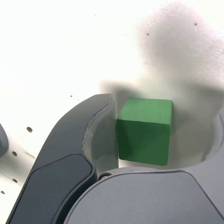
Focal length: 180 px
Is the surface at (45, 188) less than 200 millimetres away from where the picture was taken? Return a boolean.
True

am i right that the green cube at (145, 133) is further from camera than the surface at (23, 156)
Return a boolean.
False

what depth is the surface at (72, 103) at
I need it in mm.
193 millimetres

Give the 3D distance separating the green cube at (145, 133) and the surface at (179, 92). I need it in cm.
5.0 centimetres

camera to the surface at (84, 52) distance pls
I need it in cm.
16.2 centimetres

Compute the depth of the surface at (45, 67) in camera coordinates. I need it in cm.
18.2 centimetres

